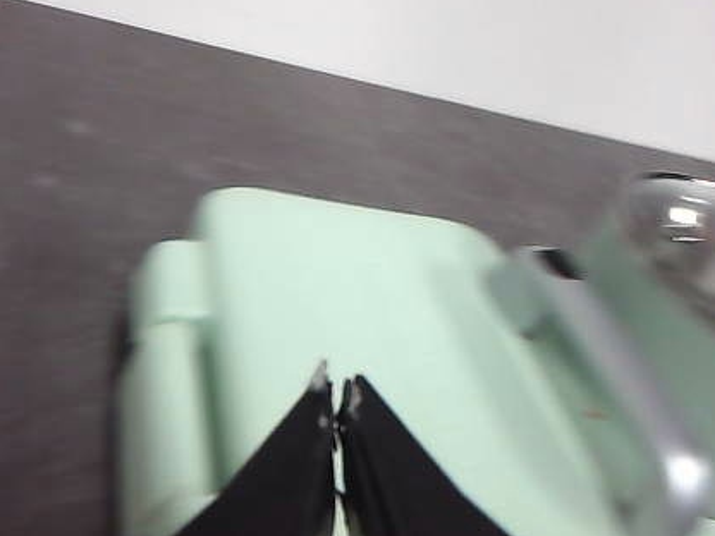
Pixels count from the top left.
How far does point (x=478, y=11) lie from the point of view of this shot? [cm] 76.5
the depth at point (x=109, y=194)? [cm] 47.3
Give the 3D distance separating point (x=478, y=11) and point (x=109, y=194). [cm] 45.2
the camera and point (x=645, y=268) less than 20 centimetres apart? (yes/no) no
Which is closer to the camera if you compare point (x=226, y=353) and point (x=463, y=311)? point (x=226, y=353)
Point (x=549, y=301) — depth? [cm] 33.5
Tell me if point (x=368, y=361) is beyond 10 centimetres from the camera. (yes/no) yes
